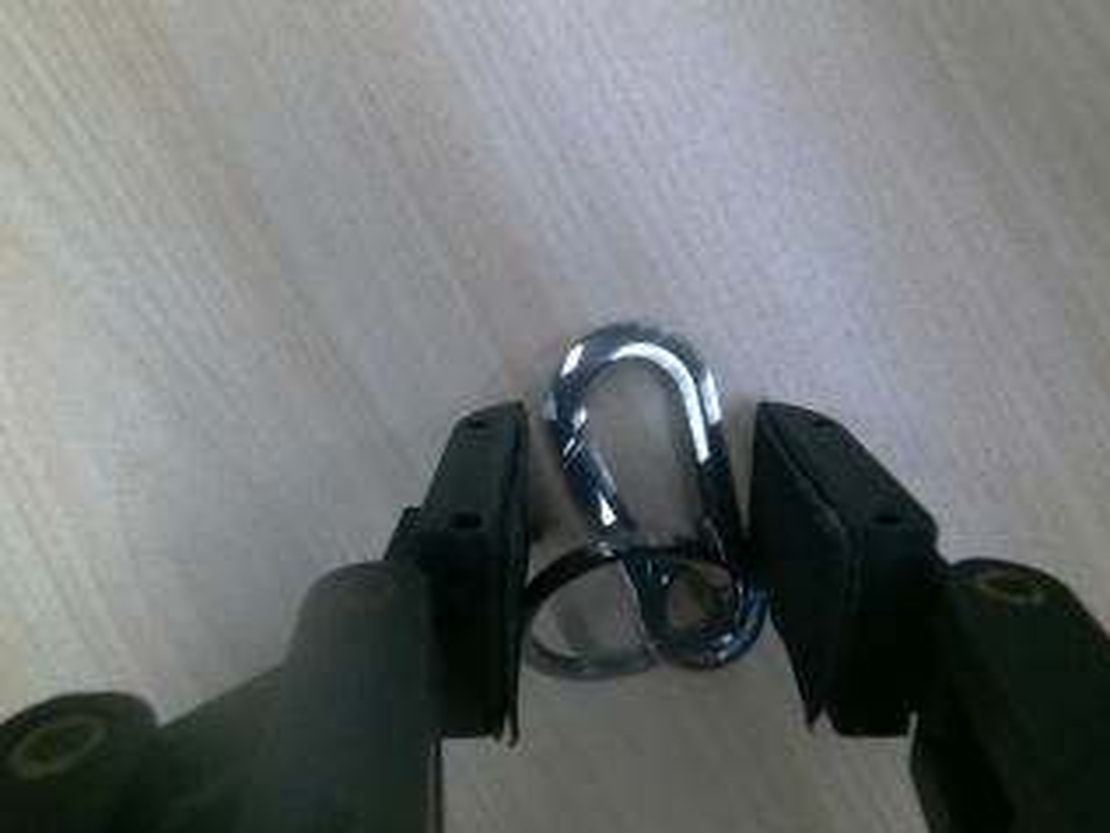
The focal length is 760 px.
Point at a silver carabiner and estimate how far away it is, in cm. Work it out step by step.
Pixel: (628, 341)
Edges: (646, 323), (646, 666)
Span in the image = 666 - 323 = 343 px
Actual span: about 5.0 cm
Depth = focal length * actual span / span in the image = 760 * 5.0 / 343 = 11.1 cm
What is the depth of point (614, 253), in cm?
10.7
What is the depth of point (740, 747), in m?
0.12
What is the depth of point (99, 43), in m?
0.10
